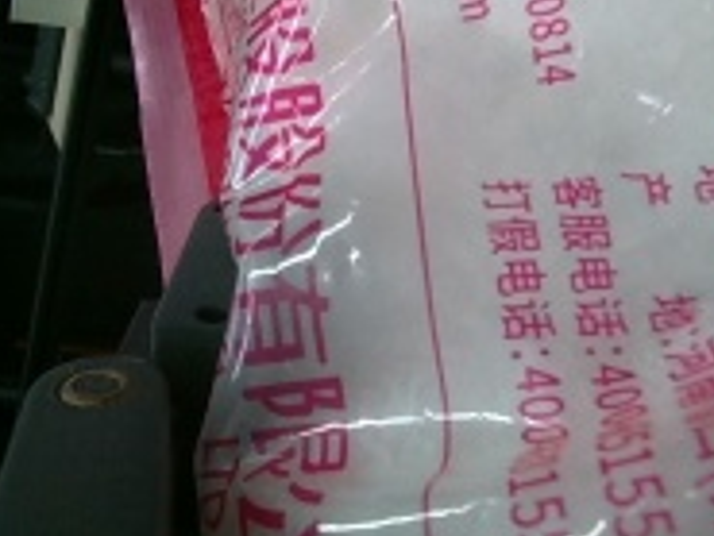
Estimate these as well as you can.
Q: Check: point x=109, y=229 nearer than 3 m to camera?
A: yes
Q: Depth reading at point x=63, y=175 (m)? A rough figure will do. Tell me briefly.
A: I'd say 1.1 m.
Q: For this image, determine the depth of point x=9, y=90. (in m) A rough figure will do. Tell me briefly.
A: It's roughly 1.5 m from the lens.
